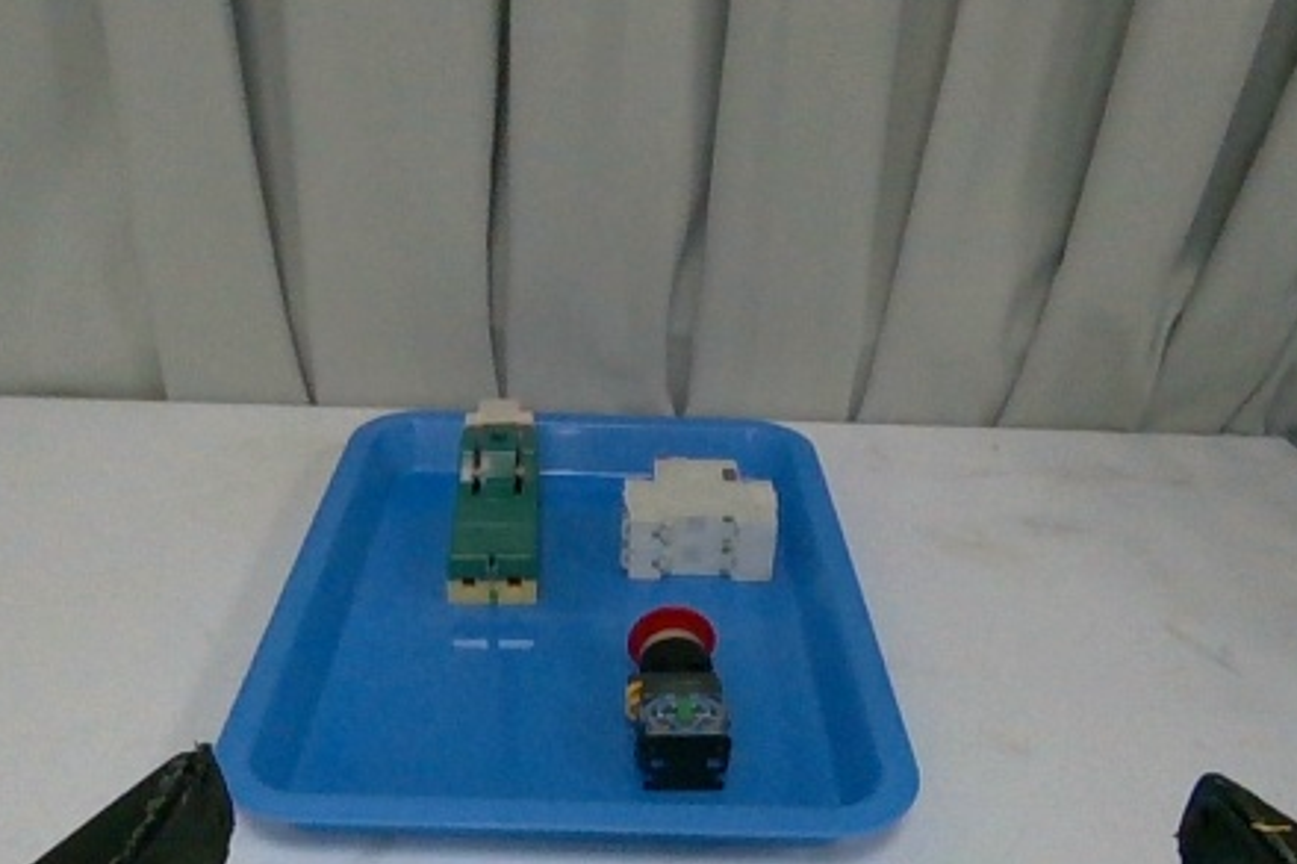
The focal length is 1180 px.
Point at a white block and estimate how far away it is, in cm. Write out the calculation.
Position in the image: (697, 526)
Opposite edges: (623, 518), (776, 518)
Size in pixels = 776 - 623 = 153 px
True size: about 7.5 cm
Distance = focal length * true size / size in pixels = 1180 * 7.5 / 153 = 57.8 cm
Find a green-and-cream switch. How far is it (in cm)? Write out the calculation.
Position in the image: (496, 520)
Opposite edges: (455, 504), (537, 504)
Size in pixels = 537 - 455 = 82 px
True size: about 4.1 cm
Distance = focal length * true size / size in pixels = 1180 * 4.1 / 82 = 59.0 cm
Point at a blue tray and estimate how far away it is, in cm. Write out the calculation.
Position in the image: (408, 735)
Opposite edges: (275, 618), (873, 632)
Size in pixels = sqrt((873 - 275)^2 + (632 - 618)^2) = 598 px
True size: about 25.8 cm
Distance = focal length * true size / size in pixels = 1180 * 25.8 / 598 = 50.9 cm
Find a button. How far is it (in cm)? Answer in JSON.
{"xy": [676, 709], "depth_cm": 46.0}
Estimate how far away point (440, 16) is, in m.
0.613
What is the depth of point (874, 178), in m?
0.653
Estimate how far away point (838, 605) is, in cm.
52.8
